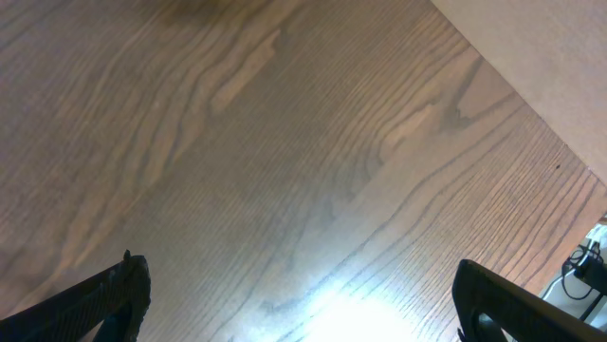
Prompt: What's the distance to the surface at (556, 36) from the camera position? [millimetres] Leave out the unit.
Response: 364

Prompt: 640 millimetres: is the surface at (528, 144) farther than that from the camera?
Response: No.

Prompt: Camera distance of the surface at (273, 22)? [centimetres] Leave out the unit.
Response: 35.1

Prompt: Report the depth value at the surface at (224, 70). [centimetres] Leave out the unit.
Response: 34.4

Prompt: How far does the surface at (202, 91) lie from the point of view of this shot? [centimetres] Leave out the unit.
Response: 34.2

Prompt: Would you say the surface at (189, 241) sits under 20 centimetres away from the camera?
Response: No.

